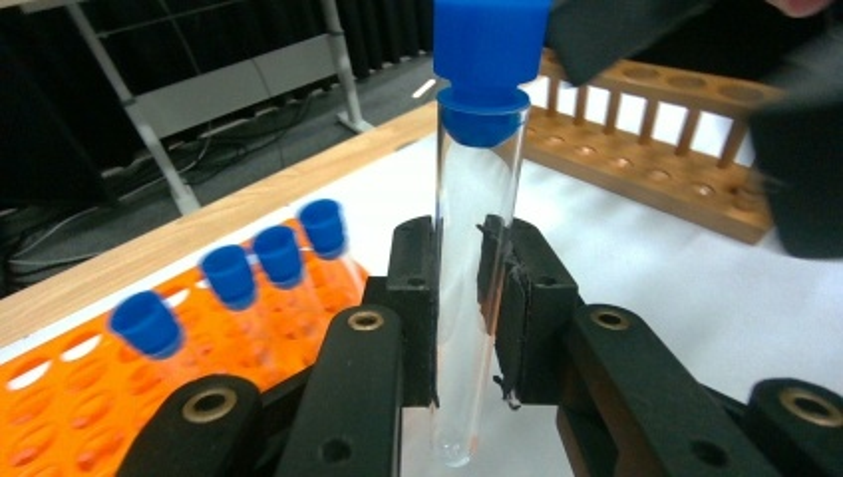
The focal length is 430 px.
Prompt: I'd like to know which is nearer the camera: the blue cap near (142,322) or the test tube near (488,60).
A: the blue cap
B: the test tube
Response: B

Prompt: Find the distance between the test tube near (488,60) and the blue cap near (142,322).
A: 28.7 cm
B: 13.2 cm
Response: B

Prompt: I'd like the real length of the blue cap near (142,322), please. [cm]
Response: 2.2 cm

